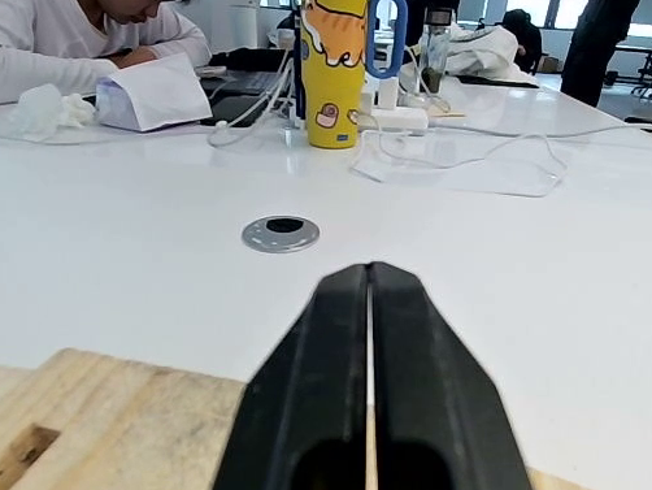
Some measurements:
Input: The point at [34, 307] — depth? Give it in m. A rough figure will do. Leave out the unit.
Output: 0.23
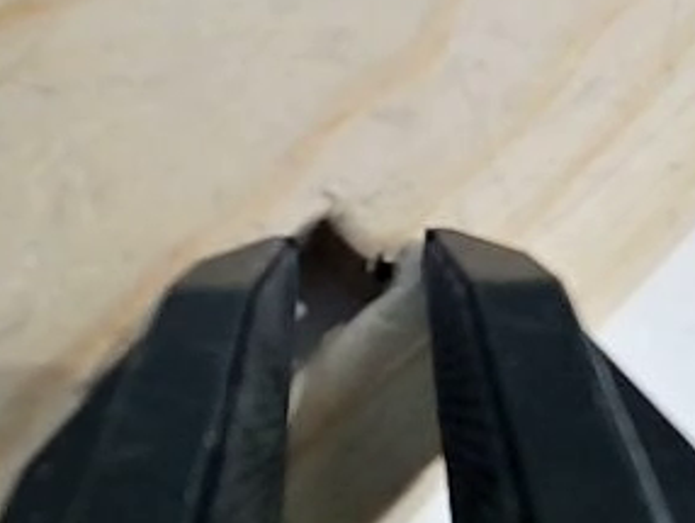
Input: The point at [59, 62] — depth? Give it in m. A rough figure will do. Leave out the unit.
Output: 0.12
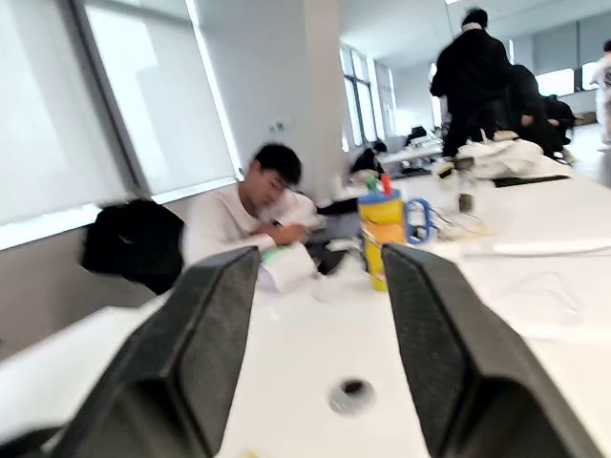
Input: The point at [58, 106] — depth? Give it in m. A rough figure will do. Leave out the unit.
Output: 1.63
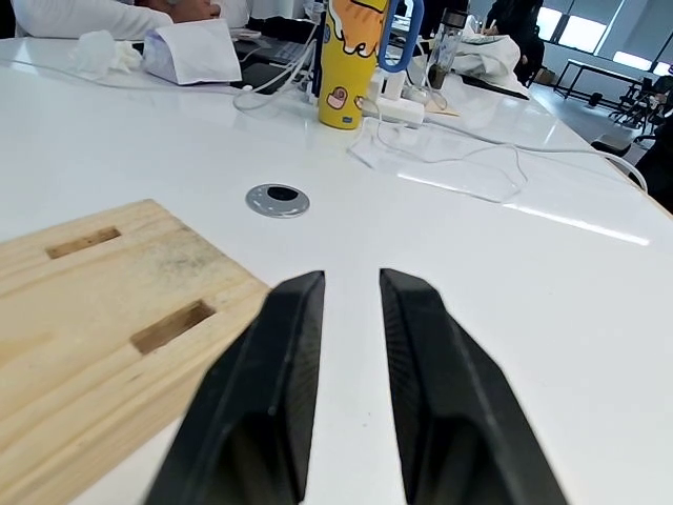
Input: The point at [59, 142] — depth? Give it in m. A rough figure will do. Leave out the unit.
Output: 0.31
